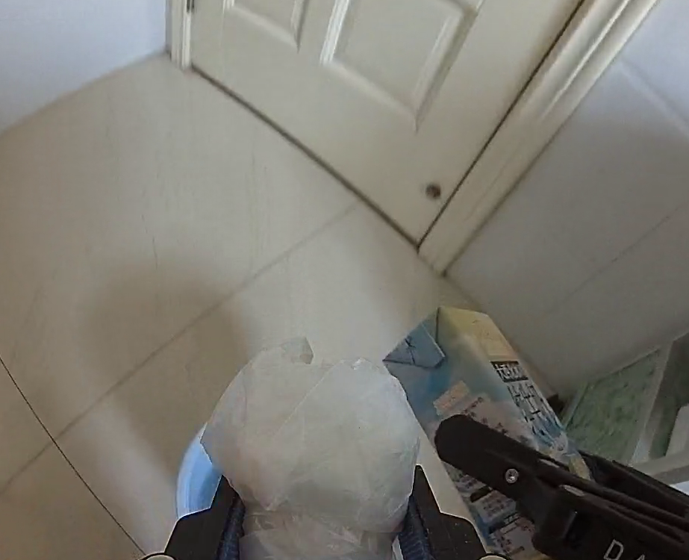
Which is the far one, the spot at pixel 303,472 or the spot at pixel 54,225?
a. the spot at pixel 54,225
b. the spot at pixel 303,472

a

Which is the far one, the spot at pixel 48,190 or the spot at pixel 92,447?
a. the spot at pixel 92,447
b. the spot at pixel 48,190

b

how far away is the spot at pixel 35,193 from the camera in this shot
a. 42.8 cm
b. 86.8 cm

b

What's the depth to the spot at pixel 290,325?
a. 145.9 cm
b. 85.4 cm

b

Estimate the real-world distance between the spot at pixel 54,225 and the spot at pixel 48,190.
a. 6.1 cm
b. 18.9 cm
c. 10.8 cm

c

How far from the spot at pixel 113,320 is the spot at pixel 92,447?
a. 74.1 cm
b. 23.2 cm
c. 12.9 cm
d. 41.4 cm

b

